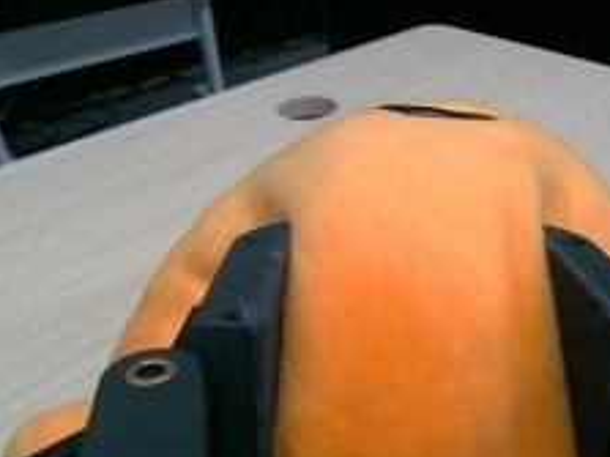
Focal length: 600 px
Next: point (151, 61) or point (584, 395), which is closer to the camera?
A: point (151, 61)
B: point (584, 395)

B

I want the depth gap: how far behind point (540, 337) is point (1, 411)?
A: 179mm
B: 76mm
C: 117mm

A

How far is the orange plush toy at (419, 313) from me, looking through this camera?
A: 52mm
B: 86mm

B

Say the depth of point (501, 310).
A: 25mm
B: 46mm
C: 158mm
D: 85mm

D

